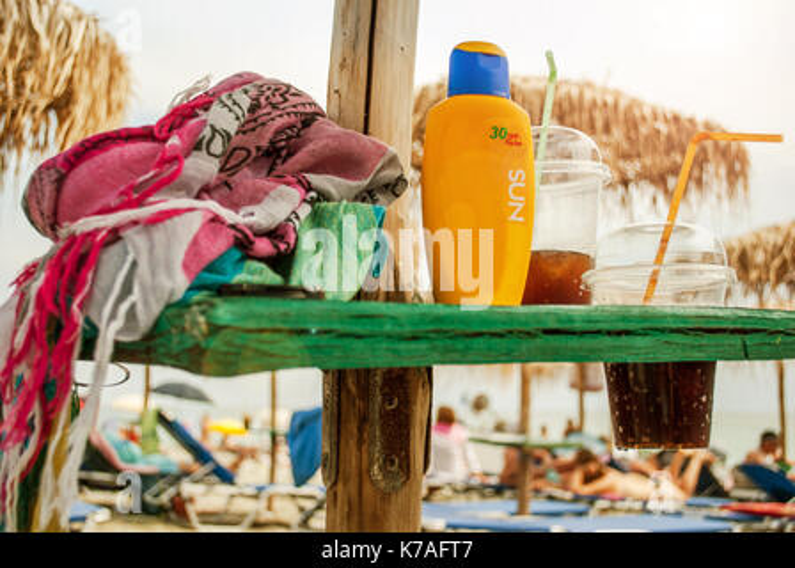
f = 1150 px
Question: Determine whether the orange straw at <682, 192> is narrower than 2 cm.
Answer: yes

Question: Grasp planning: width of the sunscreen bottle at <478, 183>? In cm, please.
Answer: 7.0 cm

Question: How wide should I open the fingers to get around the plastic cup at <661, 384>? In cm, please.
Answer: 9.1 cm

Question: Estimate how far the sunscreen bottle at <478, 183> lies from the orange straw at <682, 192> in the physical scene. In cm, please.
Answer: 17.1 cm

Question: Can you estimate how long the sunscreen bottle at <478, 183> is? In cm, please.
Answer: 16.8 cm

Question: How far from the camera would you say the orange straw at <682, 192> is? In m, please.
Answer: 0.813 m

